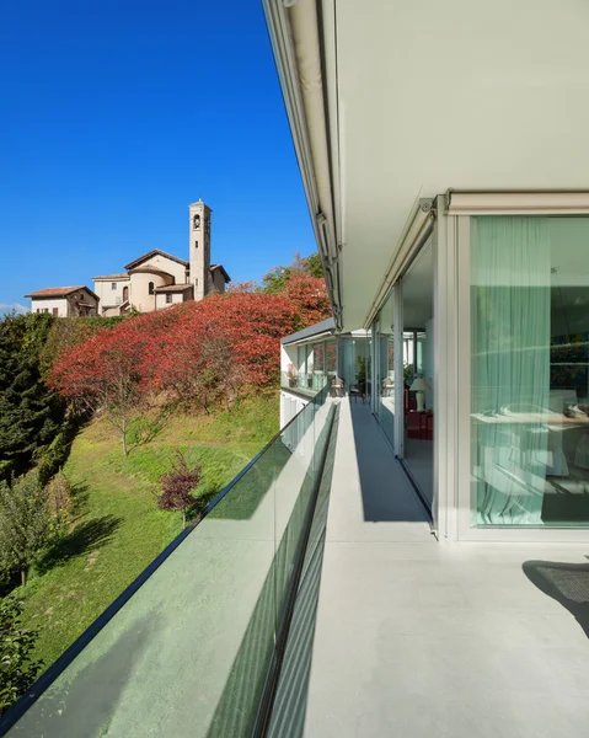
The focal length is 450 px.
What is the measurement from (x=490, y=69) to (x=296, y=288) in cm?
2187

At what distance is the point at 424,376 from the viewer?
29.2 ft

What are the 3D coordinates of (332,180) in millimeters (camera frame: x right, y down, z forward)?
(216, -1070, 2561)

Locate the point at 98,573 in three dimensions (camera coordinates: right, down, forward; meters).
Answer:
(-5.58, 5.85, 12.90)

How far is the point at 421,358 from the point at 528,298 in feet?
21.5

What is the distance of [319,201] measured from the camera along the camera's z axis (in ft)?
9.47

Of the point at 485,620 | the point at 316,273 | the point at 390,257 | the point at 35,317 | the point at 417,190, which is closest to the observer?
the point at 485,620

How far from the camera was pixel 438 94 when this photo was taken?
184cm

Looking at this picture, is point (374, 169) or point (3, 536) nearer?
point (374, 169)

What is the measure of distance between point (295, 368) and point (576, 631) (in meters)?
17.2

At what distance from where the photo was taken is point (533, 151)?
248 centimetres

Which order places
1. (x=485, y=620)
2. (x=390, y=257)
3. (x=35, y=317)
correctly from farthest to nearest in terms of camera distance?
(x=35, y=317) > (x=390, y=257) > (x=485, y=620)

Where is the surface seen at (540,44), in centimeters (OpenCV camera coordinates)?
(84, -111, 155)

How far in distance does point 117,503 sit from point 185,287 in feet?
93.0

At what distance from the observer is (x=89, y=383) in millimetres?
22891

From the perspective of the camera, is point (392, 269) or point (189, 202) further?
point (189, 202)

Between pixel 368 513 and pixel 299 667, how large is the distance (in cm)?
213

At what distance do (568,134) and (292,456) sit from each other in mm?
2407

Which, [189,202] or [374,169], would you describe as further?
[189,202]

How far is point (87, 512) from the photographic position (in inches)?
645

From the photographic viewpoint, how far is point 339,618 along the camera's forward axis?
2391 mm

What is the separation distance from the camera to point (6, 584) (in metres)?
12.8

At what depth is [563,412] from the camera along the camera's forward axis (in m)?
3.19
